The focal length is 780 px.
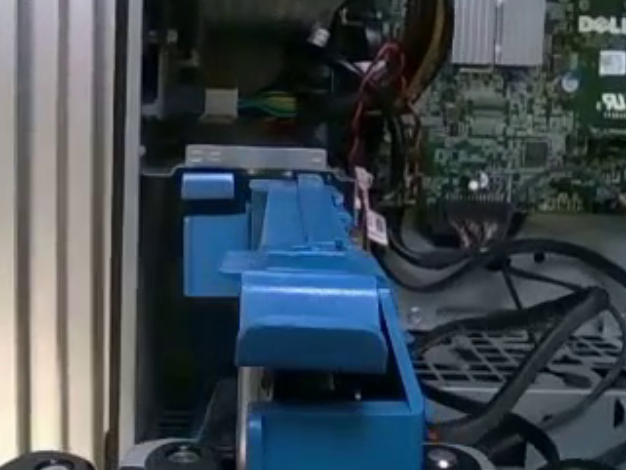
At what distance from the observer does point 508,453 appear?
12.51 inches

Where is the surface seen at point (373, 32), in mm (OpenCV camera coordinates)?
(28, -95, 359)

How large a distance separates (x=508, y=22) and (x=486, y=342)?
152 mm

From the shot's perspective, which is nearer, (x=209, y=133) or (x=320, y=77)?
(x=209, y=133)

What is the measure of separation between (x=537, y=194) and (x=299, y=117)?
0.453ft

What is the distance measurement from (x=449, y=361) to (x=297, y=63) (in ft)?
0.501

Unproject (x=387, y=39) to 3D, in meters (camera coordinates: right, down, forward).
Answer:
(0.034, -0.091, 0.358)

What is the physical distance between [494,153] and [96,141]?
0.199m

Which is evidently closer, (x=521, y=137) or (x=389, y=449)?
(x=389, y=449)

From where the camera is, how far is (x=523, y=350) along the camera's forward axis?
0.371 metres

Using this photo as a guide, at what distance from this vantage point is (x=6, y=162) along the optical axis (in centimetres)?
38.3

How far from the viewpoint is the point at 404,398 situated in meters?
0.108

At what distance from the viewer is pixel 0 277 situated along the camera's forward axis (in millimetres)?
390

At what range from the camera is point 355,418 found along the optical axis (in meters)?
0.103

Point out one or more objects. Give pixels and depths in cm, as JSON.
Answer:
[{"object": "blue carrier", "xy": [326, 445], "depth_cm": 10.2}]

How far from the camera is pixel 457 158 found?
1.257 feet

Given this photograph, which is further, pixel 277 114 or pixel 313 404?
pixel 277 114

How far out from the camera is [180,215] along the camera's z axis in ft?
0.801
